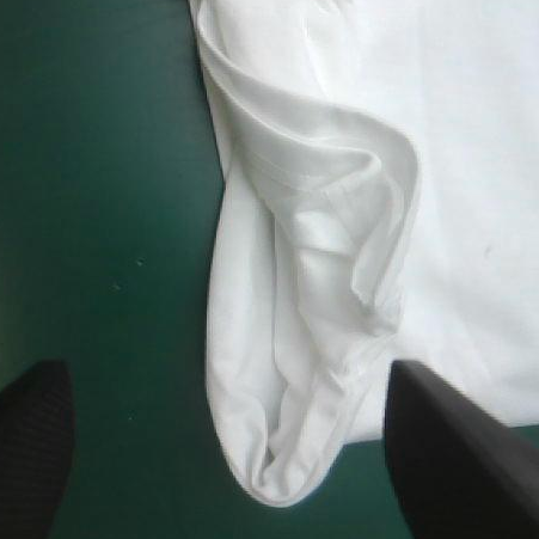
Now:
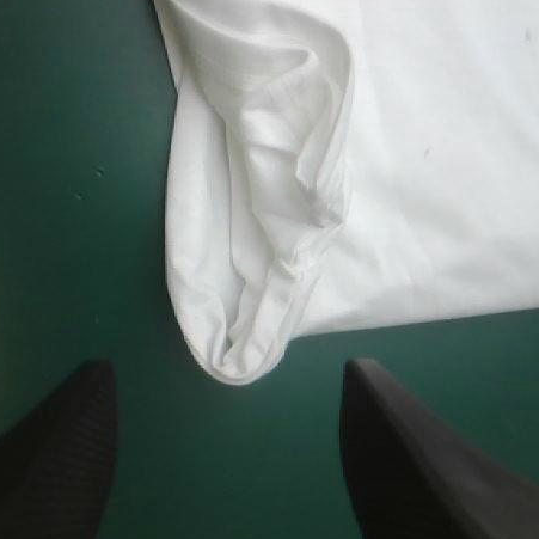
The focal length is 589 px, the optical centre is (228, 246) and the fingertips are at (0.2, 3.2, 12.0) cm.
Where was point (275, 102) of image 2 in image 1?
[332, 204]
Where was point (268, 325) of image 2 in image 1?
[313, 442]
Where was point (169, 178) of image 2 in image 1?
[212, 273]
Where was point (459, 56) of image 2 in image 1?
[526, 148]
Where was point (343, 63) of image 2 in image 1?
[409, 169]
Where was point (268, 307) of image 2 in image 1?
[314, 421]
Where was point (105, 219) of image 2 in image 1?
[143, 312]
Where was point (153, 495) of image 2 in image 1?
out of view
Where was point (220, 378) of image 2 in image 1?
[259, 498]
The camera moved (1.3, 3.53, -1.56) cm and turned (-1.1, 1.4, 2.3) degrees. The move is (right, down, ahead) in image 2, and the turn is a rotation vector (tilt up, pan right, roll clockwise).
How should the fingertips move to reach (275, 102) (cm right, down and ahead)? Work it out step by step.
In image 1: (332, 204)
Lens distortion: small
Corrected for the turn = (332, 204) rotated by (1.1, -1.4, -2.3) degrees = (315, 189)
Shift in y = 189 - 102 = 87 px
Pixels from centre = 189 - 246 = -57 px
Depth = (focal length · move down - pixels from centre · move ahead) / shift = (589 · 3.53 - (-57) · (-1.56)) / 87 = (2079.17 - 88.92) / 87 = 1990.25 / 87 = 22.9 cm
Right of the camera = (x - centre x) · depth / focal length = (275 - 228) · 22.9 / 589 = 1.8 cm
Down from the camera = (y - centre y) · depth / focal length = (102 - 246) · 22.9 / 589 = -5.6 cm
Offset = (right, down, depth) - fingertips = (1.8, -5.6, 22.9) - (0.2, 3.2, 12.0) = (1.6, -8.8, 10.9) cm
Is that point where the fingertips would close? no
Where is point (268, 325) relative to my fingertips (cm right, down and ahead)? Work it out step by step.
In image 1: (313, 442)
Lens distortion: small
Corrected for the turn = (313, 442) rotated by (1.1, -1.4, -2.3) degrees = (305, 426)
Shift in y = 426 - 325 = 101 px
Pixels from centre = 426 - 246 = 180 px
Depth = (focal length · move down - pixels from centre · move ahead) / shift = (589 · 3.53 - 180 · (-1.56)) / 101 = (2079.17 - (-280.8)) / 101 = 2359.97 / 101 = 23.4 cm
Right of the camera = (x - centre x) · depth / focal length = (268 - 228) · 23.4 / 589 = 1.6 cm
Down from the camera = (y - centre y) · depth / focal length = (325 - 246) · 23.4 / 589 = 3.1 cm
Offset = (right, down, depth) - fingertips = (1.6, 3.1, 23.4) - (0.2, 3.2, 12.0) = (1.4, -0.1, 11.4) cm
Is that point where the fingertips would close? no
